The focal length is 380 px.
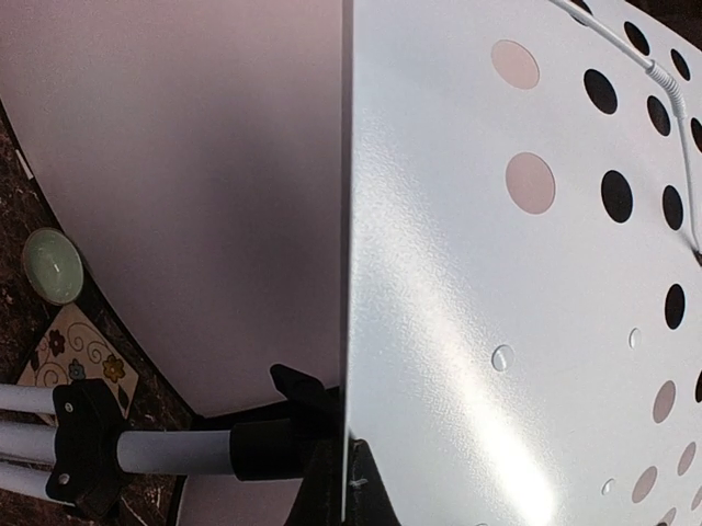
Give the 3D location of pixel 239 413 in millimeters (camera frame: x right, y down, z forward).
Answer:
(-229, 339, 786)

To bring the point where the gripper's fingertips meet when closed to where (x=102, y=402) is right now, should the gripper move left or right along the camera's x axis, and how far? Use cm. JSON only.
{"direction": "left", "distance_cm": 10.3}

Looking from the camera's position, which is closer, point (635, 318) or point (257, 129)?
point (635, 318)

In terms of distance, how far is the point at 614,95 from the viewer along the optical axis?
116 mm

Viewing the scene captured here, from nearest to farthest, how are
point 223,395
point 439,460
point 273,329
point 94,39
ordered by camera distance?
point 439,460, point 94,39, point 273,329, point 223,395

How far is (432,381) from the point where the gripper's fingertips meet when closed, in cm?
3.2

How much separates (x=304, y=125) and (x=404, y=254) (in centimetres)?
47.8

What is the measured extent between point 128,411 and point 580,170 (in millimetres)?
706

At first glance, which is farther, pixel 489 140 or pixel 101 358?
pixel 101 358

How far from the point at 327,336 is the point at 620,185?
634 mm

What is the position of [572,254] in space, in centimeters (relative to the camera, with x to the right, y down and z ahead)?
(7.7, -0.3, 10.8)

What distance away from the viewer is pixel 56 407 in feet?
0.393

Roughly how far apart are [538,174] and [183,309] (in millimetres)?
659

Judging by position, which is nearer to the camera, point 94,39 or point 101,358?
point 94,39

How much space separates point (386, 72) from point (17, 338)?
56.8 centimetres

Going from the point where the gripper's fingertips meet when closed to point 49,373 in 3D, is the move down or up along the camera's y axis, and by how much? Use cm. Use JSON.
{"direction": "down", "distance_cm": 10.6}

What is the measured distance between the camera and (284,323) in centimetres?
68.5

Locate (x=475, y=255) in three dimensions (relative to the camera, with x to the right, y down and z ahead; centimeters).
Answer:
(3.9, -0.2, 10.4)

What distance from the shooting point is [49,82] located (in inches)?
17.25

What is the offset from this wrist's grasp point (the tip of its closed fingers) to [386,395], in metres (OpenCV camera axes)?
(0.012, -0.017, 0.003)

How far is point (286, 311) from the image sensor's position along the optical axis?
2.212 ft

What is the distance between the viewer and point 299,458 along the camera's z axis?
0.127 meters

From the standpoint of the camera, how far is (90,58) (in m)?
0.436

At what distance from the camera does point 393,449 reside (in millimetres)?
95

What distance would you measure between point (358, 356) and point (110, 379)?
61.7 centimetres

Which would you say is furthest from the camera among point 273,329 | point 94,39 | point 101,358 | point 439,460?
point 273,329

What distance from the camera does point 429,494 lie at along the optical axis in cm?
9.6
